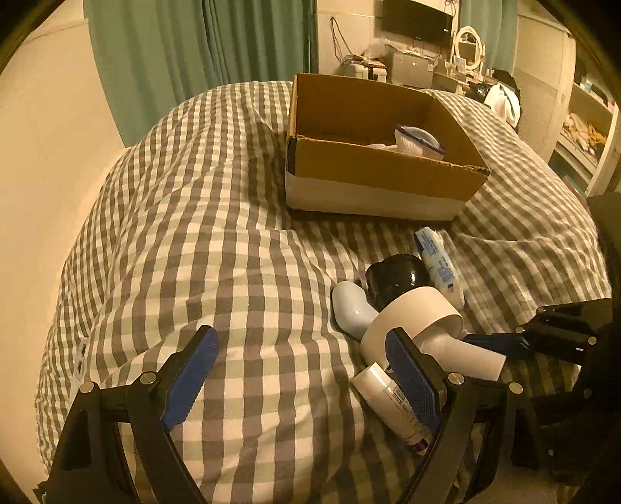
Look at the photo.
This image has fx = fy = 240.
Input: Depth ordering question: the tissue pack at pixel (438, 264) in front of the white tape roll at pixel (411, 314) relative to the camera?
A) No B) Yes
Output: A
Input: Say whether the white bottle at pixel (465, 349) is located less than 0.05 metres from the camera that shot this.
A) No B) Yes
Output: A
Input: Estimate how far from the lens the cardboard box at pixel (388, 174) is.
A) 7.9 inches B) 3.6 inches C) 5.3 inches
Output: A
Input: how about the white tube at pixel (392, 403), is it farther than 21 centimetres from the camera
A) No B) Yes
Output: A
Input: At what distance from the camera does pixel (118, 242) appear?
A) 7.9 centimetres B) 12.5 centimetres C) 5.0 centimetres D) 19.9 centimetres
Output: D
